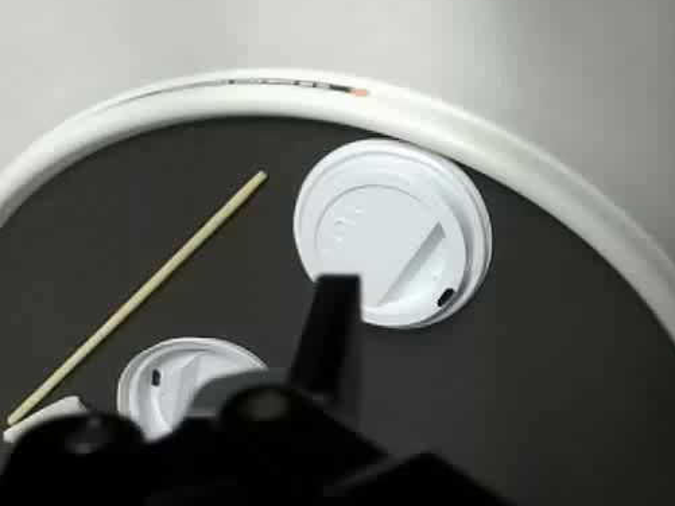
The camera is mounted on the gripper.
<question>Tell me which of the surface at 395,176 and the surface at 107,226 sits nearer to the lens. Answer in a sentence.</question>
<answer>The surface at 395,176 is closer.</answer>
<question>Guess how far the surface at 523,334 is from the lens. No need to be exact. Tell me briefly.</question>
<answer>45cm from the camera.</answer>
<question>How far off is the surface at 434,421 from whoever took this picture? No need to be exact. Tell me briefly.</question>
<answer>About 49cm from the camera.</answer>
